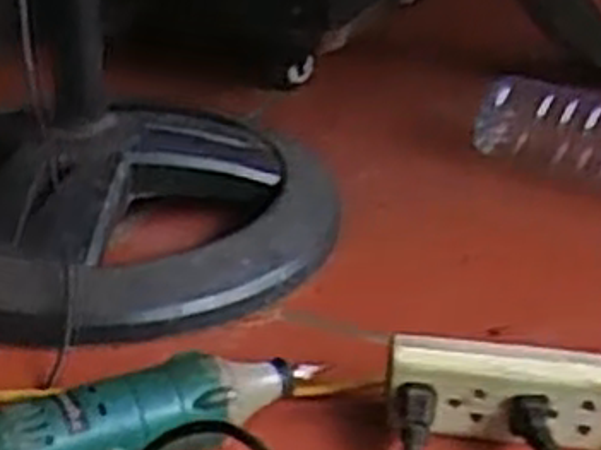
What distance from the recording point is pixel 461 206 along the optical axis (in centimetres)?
105.4

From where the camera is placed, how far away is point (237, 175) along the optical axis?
3.146ft

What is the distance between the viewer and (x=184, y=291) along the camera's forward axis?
824 millimetres

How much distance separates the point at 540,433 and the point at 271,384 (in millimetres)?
153

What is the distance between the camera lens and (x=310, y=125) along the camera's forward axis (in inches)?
45.01

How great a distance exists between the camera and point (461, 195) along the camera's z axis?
106.7cm

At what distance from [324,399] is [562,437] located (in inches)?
5.50

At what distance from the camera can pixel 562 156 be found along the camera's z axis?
1.080 m

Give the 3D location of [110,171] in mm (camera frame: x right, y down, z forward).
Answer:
(-142, -40, 886)

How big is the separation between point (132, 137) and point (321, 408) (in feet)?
0.955

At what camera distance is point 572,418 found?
2.371 feet

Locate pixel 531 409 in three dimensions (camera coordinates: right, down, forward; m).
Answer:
(0.129, 0.106, 0.719)

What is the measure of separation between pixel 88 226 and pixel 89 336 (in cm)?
9.4

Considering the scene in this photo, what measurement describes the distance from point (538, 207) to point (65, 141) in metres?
0.400

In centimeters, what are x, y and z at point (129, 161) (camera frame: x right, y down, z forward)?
(-13.3, -4.9, 92.4)

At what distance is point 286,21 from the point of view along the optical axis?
1.188 m

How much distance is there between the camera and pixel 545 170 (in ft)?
3.595
